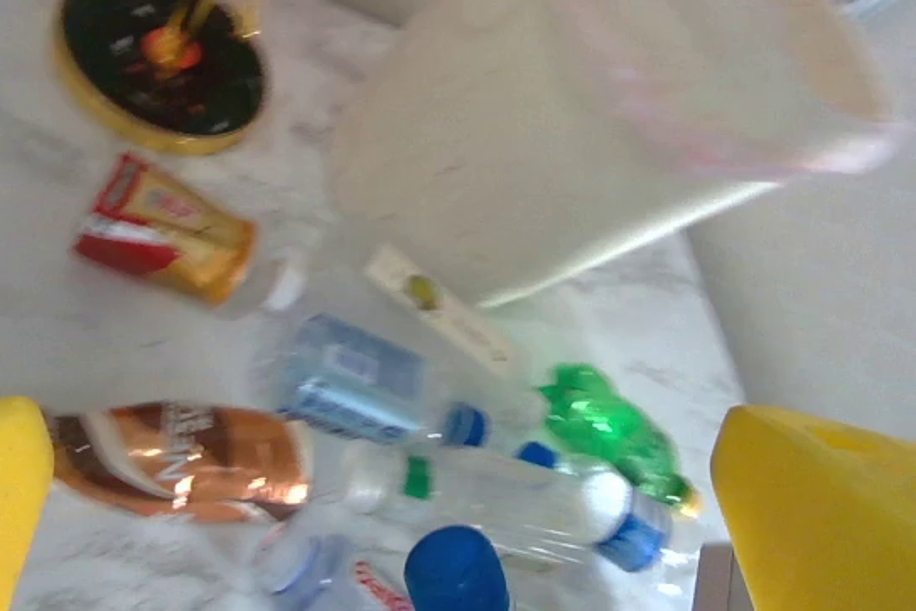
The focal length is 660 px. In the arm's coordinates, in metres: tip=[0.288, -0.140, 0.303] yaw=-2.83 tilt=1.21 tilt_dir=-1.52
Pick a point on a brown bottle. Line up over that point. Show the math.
Brown bottle: at (213, 465)
Going straight down, the gripper lands at: (12, 595)
Gap right in the image ≈ 0.062 m
Gap up in the image ≈ 0.055 m
Image right, in the arm's axes = (cos(yaw), sin(yaw)) = (cos(-2.83), sin(-2.83)) = (-0.952, -0.307)
Image up, in the arm's axes = (-sin(yaw), cos(yaw)) = (0.307, -0.952)
Move = gap right × image right + gap up × image up = 0.062 × (-0.952, -0.307) + 0.055 × (0.307, -0.952) = (-0.042, -0.071) m
Goal = tip + move = (0.288, -0.140) + (-0.042, -0.071) = (0.246, -0.211) m
Distance to move = √((-0.042)² + (-0.071)²) = 0.082 m
Lined up before the move (within 0.02 m)? 0.082 ≥ 0.02, so no
